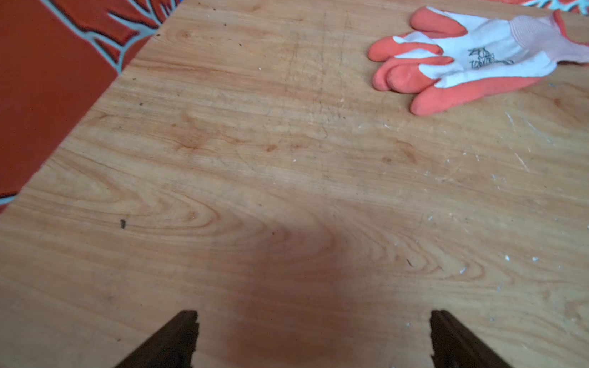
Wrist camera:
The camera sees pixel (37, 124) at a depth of 8.9 inches.
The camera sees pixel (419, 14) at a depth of 10.3 inches.
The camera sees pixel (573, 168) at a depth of 7.0 inches.
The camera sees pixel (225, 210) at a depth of 7.2 inches.
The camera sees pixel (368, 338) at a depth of 5.5 inches.
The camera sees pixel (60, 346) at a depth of 5.9 inches.
